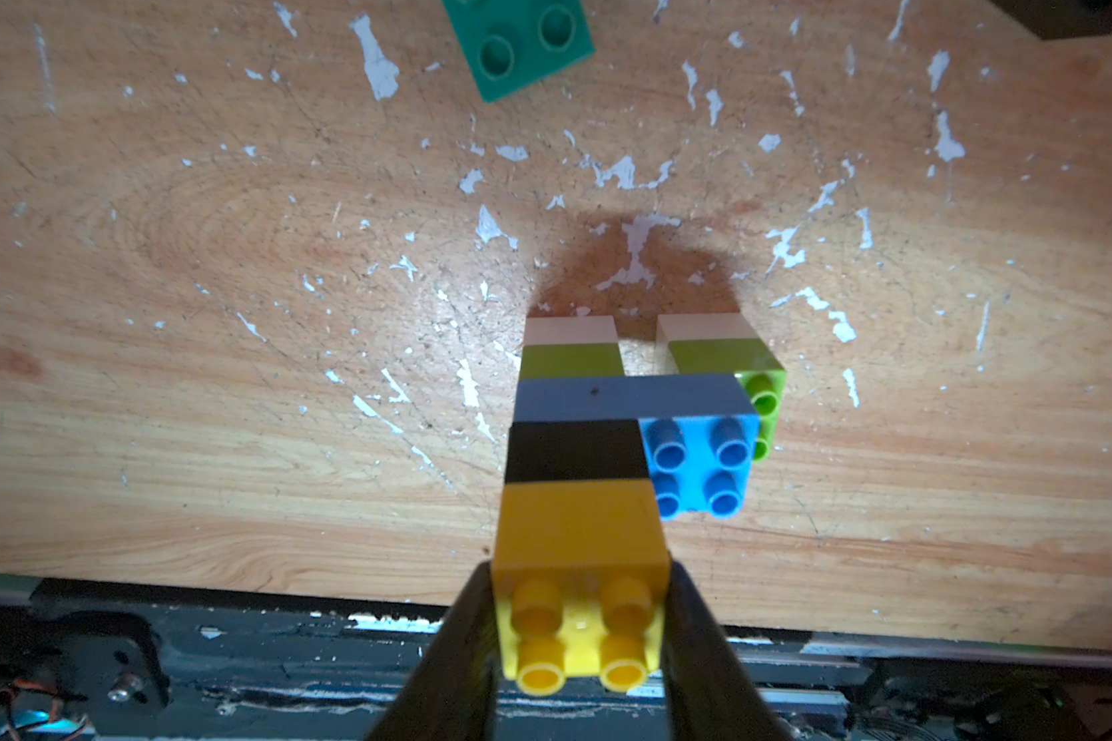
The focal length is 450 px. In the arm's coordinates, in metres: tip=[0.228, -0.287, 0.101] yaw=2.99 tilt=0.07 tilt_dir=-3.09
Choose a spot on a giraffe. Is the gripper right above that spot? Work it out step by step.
Giraffe: at (618, 427)
Where the gripper would land: (574, 583)
Offset right in the image ≈ 0.013 m
Offset up in the image ≈ 0.019 m
Image right, in the arm's axes = (cos(yaw), sin(yaw)) = (cos(2.99), sin(2.99)) = (-0.989, 0.151)
Image up, in the arm's axes = (-sin(yaw), cos(yaw)) = (-0.151, -0.989)
Move = offset right × image right + offset up × image up = 0.013 × (-0.989, 0.151) + 0.019 × (-0.151, -0.989) = (-0.016, -0.017) m
Target = tip + move = (0.228, -0.287) + (-0.016, -0.017) = (0.212, -0.304) m
Distance to move = √((-0.016)² + (-0.017)²) = 0.023 m
Lined up (within 0.02 m)? 0.023 ≥ 0.02, so no
